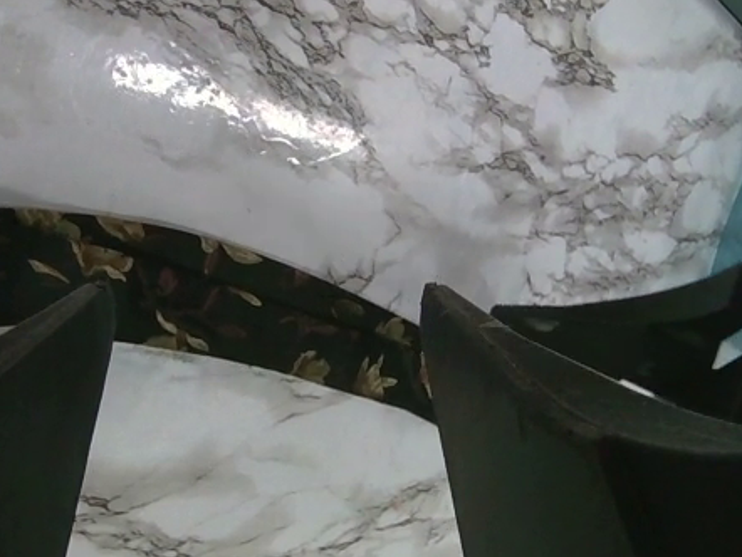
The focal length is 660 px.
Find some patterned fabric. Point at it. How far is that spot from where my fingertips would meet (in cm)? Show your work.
Where the fingertips would meet: at (263, 299), depth ~ 14.9 cm
Patterned fabric: at (192, 292), depth ~ 27.6 cm
Forward = object depth - fingertip depth = 27.6 - 14.9 = 12.7 cm
Right of the fingertips ~ -3.5 cm
Down from the fingertips ~ 1.3 cm
Straight-line distance = sqrt(forward**2 + right**2 + down**2) = sqrt(12.7**2 + (-3.5)**2 + 1.3**2) = 13.2 cm
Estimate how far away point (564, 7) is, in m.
0.379
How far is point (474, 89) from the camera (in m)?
0.353
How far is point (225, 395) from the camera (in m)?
0.308
